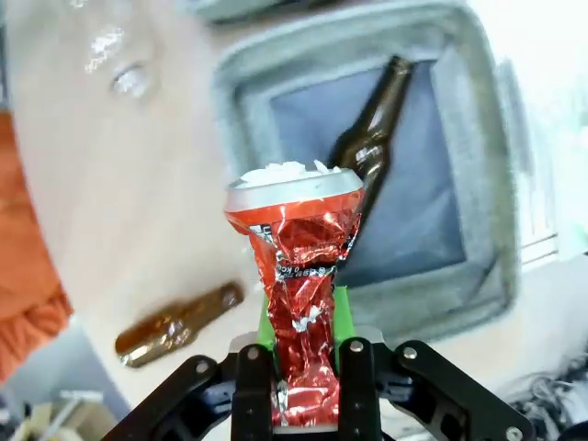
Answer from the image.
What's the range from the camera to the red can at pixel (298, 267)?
Maybe 106 millimeters.
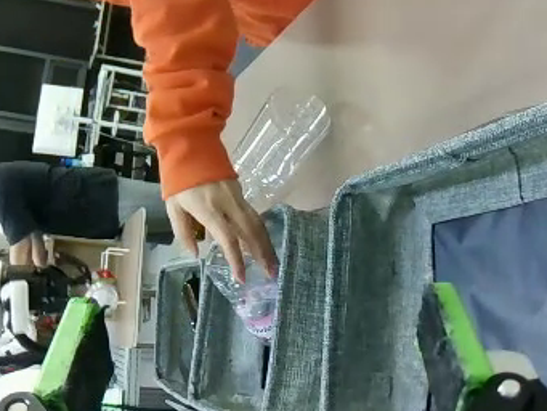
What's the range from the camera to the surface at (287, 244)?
Maybe 532 millimeters.
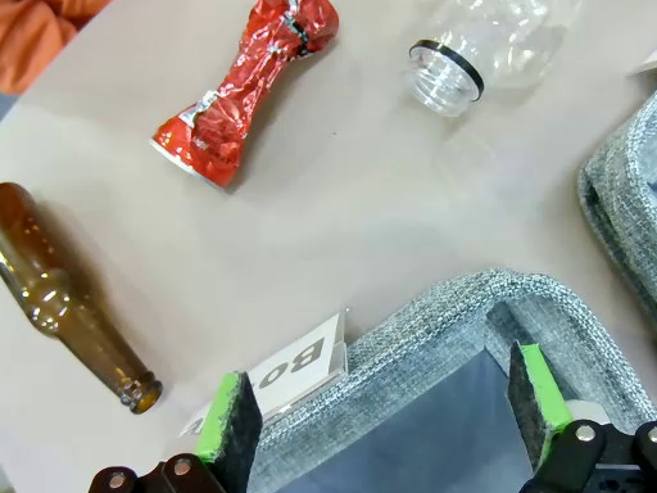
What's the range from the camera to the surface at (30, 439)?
Maybe 295 millimeters.
